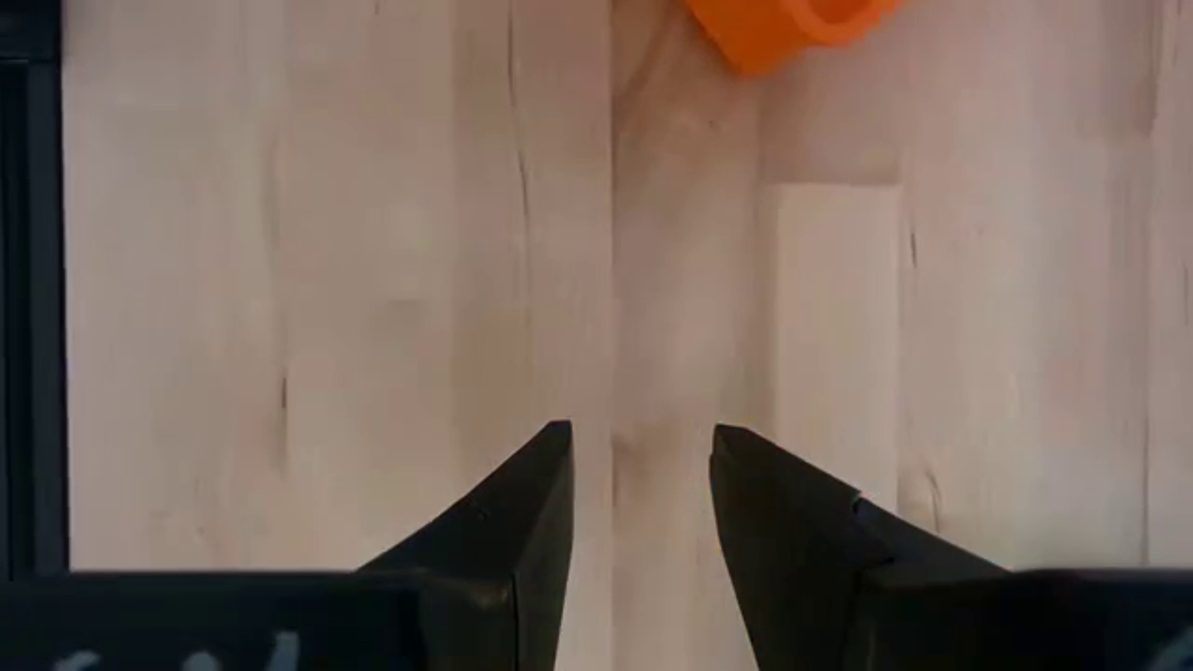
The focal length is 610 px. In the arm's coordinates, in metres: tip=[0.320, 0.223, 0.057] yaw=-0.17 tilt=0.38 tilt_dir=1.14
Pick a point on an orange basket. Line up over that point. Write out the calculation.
Orange basket: at (759, 30)
Going straight down, the gripper lands at: (607, 405)
Error right in the picture ≈ 0.033 m
Error up in the picture ≈ 0.095 m
Picture right, in the arm's axes = (cos(yaw), sin(yaw)) = (cos(-0.17), sin(-0.17)) = (0.986, -0.169)
Picture up, in the arm's axes = (-sin(yaw), cos(yaw)) = (0.169, 0.986)
Move = error right × picture right + error up × picture up = 0.033 × (0.986, -0.169) + 0.095 × (0.169, 0.986) = (0.049, 0.088) m
Goal = tip + move = (0.320, 0.223) + (0.049, 0.088) = (0.369, 0.311) m
Length of the move = √(0.049² + 0.088²) = 0.101 m
Lined up before the move (within 0.02 m)? 0.101 ≥ 0.02, so no
